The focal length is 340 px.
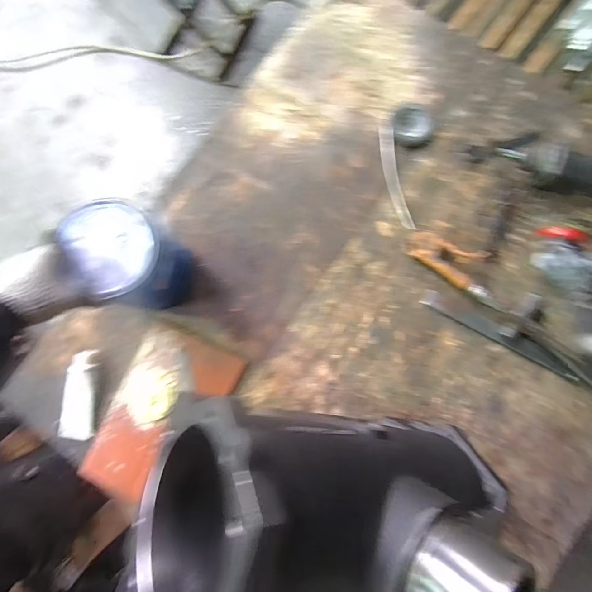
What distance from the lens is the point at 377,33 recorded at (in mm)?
696

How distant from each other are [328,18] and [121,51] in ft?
3.029

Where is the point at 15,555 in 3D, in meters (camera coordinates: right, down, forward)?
(-0.578, 0.534, 0.706)

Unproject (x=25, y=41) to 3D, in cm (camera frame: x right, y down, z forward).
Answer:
(-97.9, -92.2, 124.0)

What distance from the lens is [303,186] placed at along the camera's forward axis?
0.657 m

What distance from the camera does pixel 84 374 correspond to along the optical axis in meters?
0.616

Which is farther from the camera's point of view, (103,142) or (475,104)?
(103,142)

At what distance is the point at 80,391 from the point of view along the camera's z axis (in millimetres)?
617

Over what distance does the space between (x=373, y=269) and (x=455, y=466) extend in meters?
0.333

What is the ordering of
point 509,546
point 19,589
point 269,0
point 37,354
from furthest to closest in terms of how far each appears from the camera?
point 269,0 > point 19,589 > point 37,354 > point 509,546

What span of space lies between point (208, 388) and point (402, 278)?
400 mm

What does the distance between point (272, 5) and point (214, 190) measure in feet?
3.012

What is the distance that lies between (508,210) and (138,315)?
707mm

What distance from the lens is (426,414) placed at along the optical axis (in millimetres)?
591

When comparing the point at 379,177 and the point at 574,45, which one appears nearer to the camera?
the point at 379,177

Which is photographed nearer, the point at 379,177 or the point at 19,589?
the point at 379,177

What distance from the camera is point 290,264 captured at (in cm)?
63.1

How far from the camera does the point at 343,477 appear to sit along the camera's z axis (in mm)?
323

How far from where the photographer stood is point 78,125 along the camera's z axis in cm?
122.1

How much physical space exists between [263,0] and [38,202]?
1.040 m

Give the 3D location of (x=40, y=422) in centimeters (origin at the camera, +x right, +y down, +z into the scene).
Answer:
(-51.1, 25.2, 68.6)

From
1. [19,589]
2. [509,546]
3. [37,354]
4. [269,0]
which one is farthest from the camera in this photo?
[269,0]

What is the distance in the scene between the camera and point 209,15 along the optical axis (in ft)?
3.697
